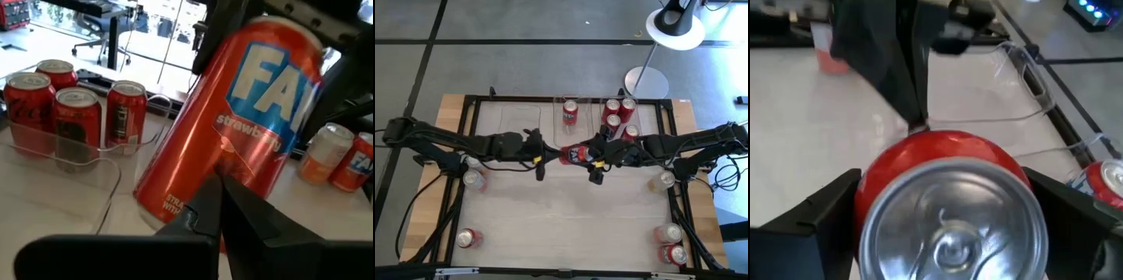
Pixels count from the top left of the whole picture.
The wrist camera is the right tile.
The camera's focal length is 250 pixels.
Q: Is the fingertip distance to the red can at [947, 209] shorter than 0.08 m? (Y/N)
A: Y
